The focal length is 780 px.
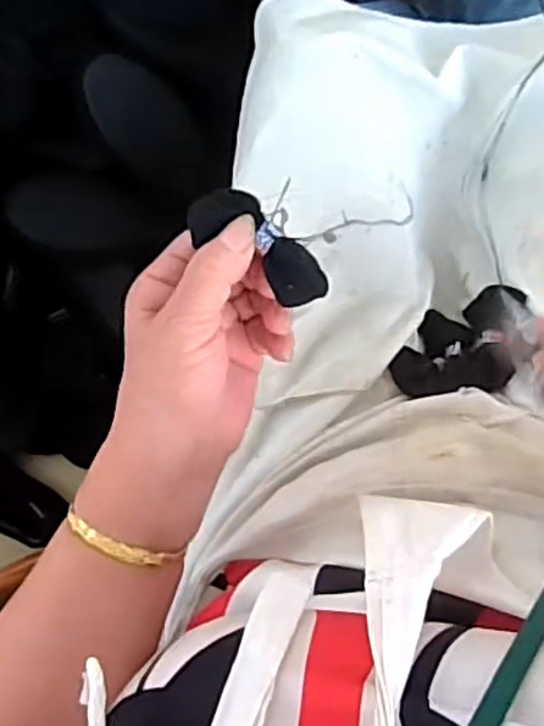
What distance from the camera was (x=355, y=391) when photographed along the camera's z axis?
51.0 cm

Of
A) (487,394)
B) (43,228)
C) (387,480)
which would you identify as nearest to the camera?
(387,480)

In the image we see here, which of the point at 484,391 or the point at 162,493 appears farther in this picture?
the point at 484,391

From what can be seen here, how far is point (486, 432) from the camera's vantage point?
1.520 ft

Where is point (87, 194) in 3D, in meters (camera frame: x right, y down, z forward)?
(-0.196, -0.177, 0.868)

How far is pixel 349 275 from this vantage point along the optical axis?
53.5 centimetres

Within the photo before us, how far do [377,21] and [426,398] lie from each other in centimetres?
29.3

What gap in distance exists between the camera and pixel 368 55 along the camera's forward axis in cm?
57.0

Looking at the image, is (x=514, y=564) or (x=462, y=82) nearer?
(x=514, y=564)

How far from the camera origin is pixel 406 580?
0.925 ft

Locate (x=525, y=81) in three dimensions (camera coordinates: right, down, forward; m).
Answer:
(0.175, -0.192, 0.544)

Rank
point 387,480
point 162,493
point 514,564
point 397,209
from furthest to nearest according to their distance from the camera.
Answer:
point 397,209 > point 387,480 > point 162,493 > point 514,564

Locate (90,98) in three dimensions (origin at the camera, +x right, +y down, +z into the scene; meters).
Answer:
(-0.168, -0.245, 0.766)

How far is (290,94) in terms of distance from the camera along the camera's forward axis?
563 millimetres

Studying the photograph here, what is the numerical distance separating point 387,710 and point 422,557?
7.1 cm

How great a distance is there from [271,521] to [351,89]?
313 mm

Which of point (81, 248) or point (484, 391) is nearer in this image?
point (484, 391)

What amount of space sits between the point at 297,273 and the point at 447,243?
271 millimetres

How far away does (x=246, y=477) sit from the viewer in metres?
0.512

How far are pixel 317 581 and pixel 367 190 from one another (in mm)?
314

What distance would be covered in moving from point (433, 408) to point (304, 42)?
276mm

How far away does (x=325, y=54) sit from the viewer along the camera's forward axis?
1.855 feet

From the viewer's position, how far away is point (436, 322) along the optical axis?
560 mm
